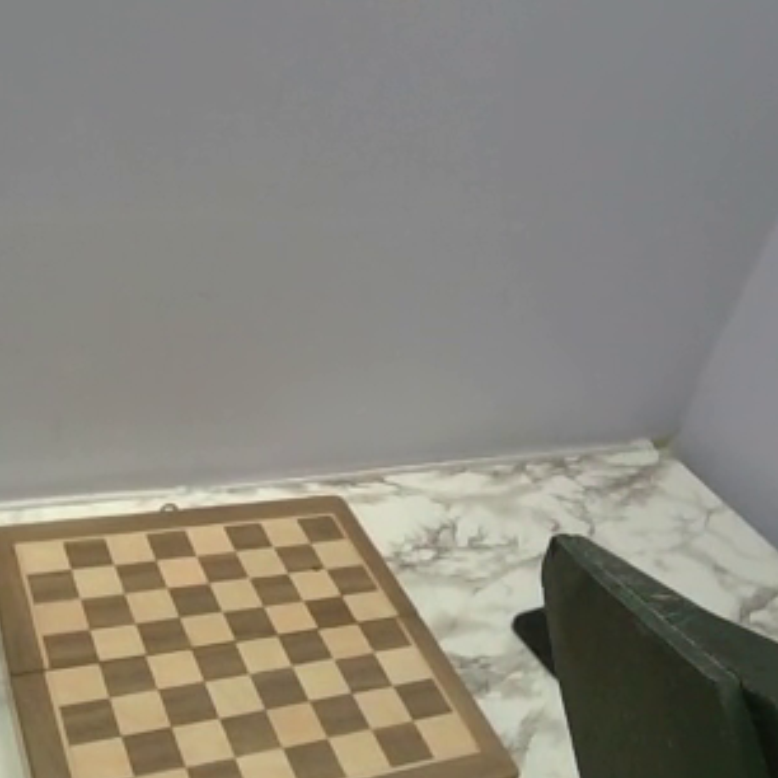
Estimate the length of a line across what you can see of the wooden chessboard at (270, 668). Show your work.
Real size ≈ 28.5 cm
Edge pixels: (18, 722), (428, 635)
Apparent size = √((428 - 18)² + (722 - 635)²) = 419 px
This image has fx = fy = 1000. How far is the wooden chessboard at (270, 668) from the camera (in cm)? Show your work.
Depth = focal length · real size / apparent size = 1000 · 28.5 / 419 = 68.0 cm
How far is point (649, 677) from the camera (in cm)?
10.5
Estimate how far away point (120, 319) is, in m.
0.73
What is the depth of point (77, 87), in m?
0.63
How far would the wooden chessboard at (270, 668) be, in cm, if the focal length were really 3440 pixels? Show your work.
Depth = focal length · real size / apparent size = 3440 · 28.5 / 419 = 234.0 cm
